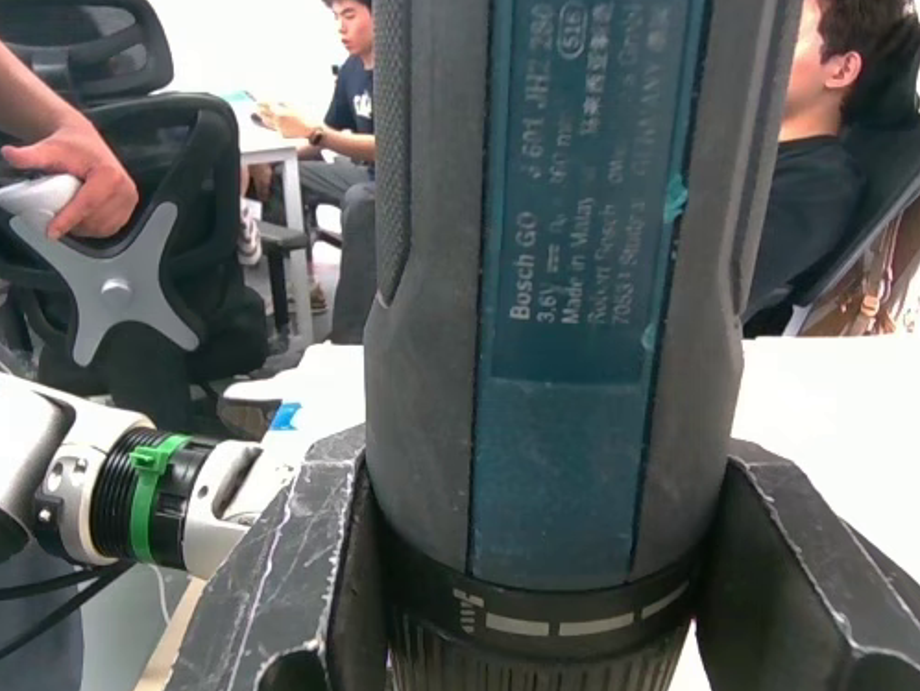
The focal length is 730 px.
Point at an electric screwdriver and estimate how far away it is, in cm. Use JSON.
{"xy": [582, 76], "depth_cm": 5.5}
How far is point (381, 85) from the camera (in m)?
0.061
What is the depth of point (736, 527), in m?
0.072
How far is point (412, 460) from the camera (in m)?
0.068
